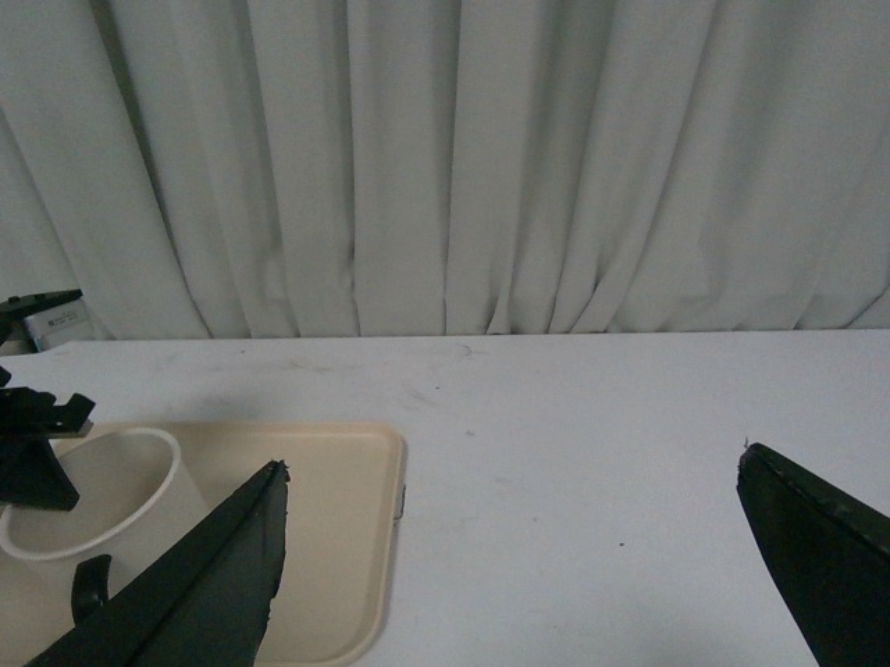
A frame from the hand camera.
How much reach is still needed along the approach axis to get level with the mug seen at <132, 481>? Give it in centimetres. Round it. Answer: About 18cm
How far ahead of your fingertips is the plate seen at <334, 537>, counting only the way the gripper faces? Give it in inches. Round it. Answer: About 8in
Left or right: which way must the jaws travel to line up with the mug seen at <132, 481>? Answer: Left
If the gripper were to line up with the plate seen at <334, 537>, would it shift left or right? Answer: Left
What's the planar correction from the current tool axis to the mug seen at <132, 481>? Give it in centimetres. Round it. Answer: Left 21cm, down 18cm
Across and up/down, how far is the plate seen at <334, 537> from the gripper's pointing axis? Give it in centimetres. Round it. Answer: Left 9cm, down 26cm
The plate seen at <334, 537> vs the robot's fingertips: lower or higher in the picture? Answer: Lower
